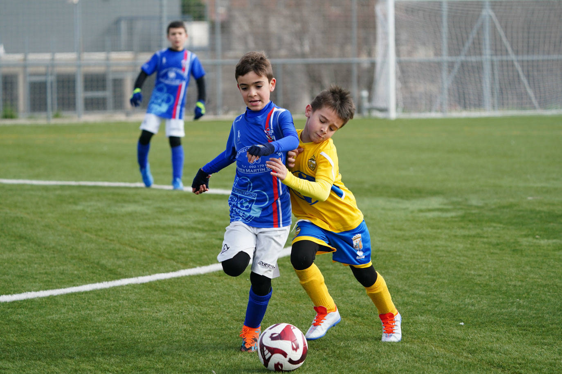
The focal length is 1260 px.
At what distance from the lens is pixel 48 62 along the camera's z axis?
47.2 meters

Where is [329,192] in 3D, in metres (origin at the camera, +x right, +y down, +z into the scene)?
(0.26, 0.03, 6.62)

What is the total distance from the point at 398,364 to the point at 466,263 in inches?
141

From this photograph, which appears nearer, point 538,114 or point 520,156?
point 520,156

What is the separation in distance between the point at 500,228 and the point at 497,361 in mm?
5836

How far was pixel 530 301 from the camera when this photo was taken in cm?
768

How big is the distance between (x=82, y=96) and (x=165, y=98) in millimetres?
31399

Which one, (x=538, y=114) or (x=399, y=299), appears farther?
(x=538, y=114)

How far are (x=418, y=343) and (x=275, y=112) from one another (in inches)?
56.6

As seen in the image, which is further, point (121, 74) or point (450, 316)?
point (121, 74)

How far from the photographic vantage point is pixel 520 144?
2622 centimetres

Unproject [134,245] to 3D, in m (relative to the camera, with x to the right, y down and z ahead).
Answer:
(-1.23, 0.49, 10.60)

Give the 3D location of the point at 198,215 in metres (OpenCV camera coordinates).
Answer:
(-0.85, 0.29, 13.06)

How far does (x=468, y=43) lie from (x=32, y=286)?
40468 millimetres

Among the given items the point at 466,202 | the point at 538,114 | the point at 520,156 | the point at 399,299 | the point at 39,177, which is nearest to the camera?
the point at 399,299

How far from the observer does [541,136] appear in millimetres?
29516

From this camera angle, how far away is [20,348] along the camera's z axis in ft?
20.7

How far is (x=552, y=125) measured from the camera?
35.3 metres

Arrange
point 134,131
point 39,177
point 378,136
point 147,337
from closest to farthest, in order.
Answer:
point 147,337
point 39,177
point 378,136
point 134,131

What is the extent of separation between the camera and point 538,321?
7.05 m

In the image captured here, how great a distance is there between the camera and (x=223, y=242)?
6.66 m

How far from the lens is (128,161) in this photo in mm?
22266

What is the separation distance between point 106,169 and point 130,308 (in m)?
12.8
